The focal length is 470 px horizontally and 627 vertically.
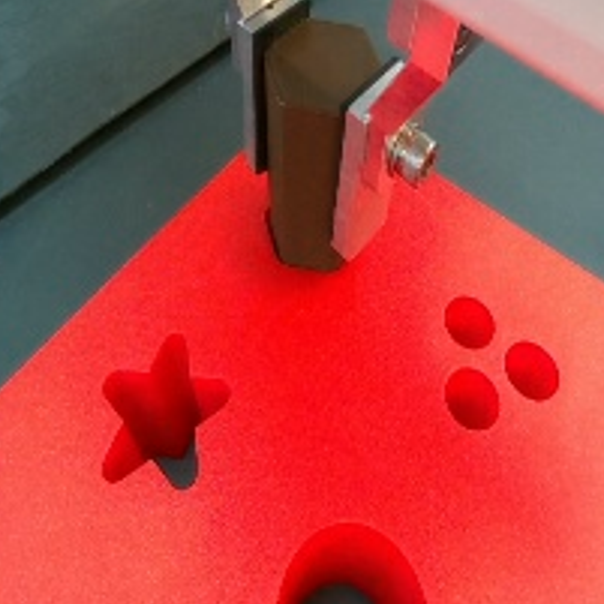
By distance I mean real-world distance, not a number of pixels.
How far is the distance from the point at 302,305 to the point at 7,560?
0.300ft

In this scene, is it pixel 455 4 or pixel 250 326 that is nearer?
pixel 455 4

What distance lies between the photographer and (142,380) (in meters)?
0.137

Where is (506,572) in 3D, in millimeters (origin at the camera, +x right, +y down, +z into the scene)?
(47, 47, 113)

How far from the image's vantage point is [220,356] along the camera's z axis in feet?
0.449

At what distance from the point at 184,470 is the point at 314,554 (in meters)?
0.056

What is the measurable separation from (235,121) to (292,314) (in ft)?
0.512

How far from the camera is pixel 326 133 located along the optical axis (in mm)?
119

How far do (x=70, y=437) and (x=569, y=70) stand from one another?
0.127 metres

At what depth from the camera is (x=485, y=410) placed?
13.7 centimetres

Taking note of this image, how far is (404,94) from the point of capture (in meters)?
0.109

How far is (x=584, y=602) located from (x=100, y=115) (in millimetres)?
268

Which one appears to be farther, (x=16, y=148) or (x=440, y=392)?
(x=16, y=148)

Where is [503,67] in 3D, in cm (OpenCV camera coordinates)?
(12.6, -11.0, 29.5)

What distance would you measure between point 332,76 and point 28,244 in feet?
0.604

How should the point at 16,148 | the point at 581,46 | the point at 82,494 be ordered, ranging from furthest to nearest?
the point at 16,148, the point at 82,494, the point at 581,46

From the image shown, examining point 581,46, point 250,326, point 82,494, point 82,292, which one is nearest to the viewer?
point 581,46

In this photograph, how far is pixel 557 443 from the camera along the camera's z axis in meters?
0.126

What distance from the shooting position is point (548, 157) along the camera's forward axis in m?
0.256

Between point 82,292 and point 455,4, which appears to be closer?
point 455,4

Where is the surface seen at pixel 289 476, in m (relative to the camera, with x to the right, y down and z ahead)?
(-0.003, 0.033, 0.122)

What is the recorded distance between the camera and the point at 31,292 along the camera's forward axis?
216mm

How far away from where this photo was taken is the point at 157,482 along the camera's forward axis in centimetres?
12.1
